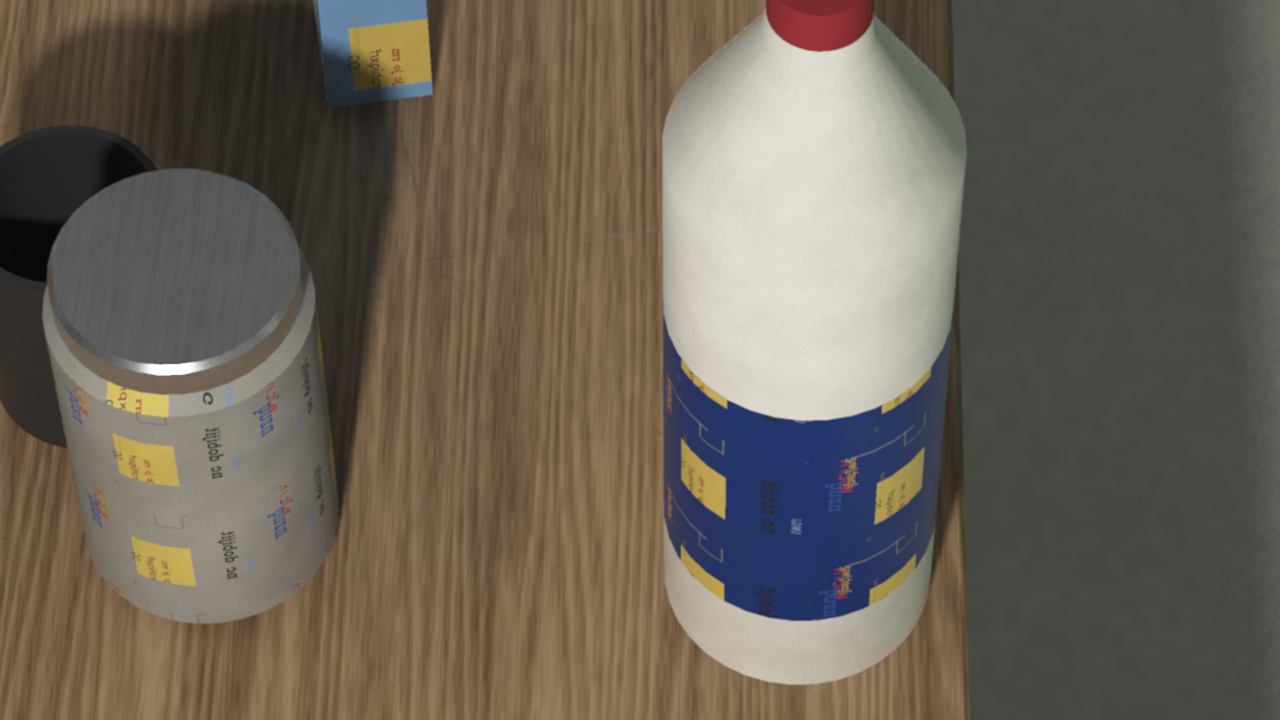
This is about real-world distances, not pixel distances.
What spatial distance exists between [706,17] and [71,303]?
0.34 meters

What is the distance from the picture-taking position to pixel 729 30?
5.443ft

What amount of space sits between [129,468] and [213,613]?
0.08 metres

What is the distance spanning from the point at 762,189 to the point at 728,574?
0.20m

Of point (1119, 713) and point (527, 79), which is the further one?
point (1119, 713)

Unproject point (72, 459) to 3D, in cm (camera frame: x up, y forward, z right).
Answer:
(-3.2, 147.8, -18.1)

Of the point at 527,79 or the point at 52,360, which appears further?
the point at 527,79

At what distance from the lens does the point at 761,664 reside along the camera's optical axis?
4.918ft

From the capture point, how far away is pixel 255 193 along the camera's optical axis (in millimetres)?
1436

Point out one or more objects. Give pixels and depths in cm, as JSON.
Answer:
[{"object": "jar", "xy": [192, 394], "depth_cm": 141.2}]

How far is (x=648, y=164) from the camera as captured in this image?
1.62 metres

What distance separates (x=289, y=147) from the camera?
163.1cm

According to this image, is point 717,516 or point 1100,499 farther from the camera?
point 1100,499

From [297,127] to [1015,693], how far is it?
2.795 ft

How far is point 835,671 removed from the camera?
1502mm

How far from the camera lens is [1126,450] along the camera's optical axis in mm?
2470

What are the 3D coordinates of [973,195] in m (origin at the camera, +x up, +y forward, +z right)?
(0.091, 2.565, 0.185)

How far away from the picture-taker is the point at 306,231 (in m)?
1.61
